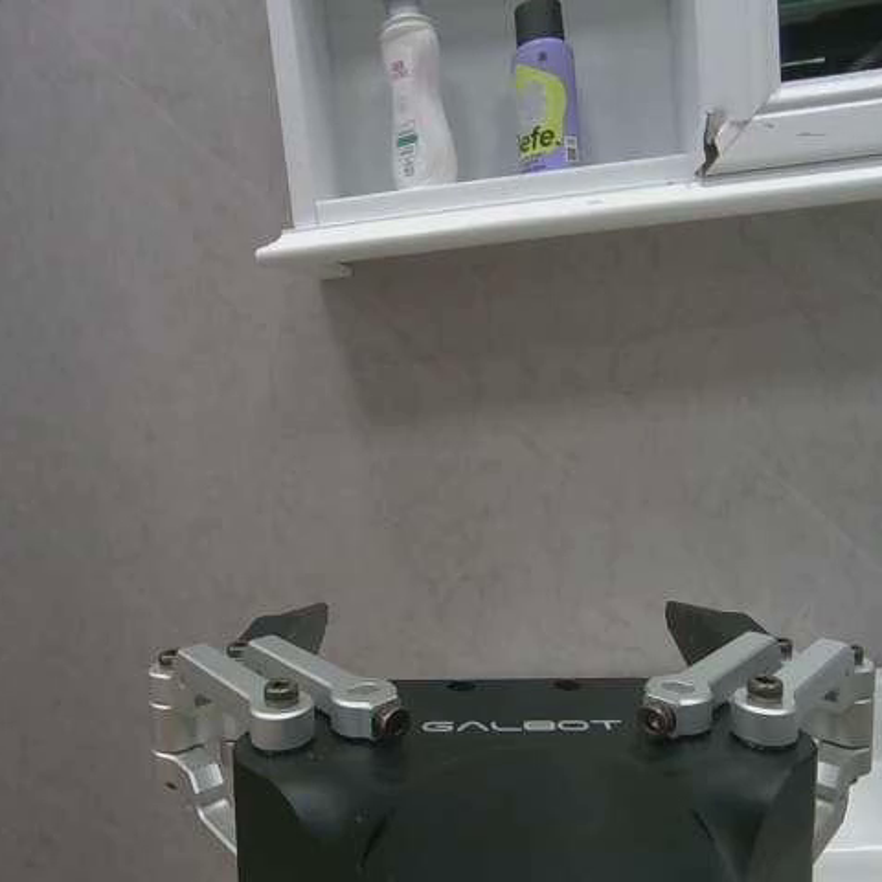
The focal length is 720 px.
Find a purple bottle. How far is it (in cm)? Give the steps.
Location: (544, 65)
Opposite edges: (517, 87), (574, 82)
Apparent size = √((574 - 517)² + (87 - 82)²) = 57 px
True size ≈ 3.9 cm
Depth = focal length × true size / apparent size = 720 × 3.9 / 57 = 49.3 cm
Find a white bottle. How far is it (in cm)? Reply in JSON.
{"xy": [423, 138], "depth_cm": 50.5}
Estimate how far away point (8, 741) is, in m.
0.717
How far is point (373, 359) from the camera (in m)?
0.608
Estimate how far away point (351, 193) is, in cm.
58.4
